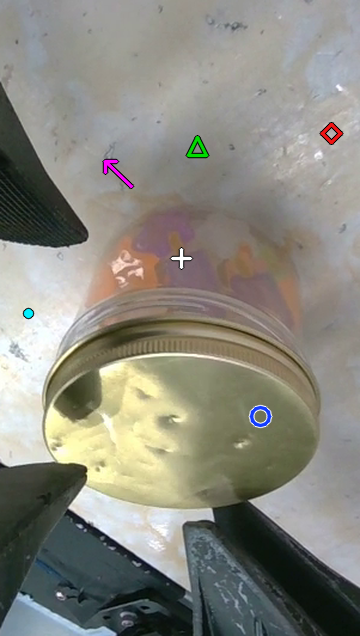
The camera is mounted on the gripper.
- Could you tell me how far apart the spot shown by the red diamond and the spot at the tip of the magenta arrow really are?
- 7.3 cm
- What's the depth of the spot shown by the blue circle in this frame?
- 14.4 cm
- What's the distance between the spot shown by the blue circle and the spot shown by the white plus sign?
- 5.3 cm
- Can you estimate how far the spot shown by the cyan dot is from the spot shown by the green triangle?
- 10.2 cm
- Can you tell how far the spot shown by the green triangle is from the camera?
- 17.3 cm
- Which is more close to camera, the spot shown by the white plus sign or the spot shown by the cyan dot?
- the spot shown by the white plus sign
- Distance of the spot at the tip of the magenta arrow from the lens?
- 17.9 cm
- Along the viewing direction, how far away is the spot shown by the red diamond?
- 16.7 cm
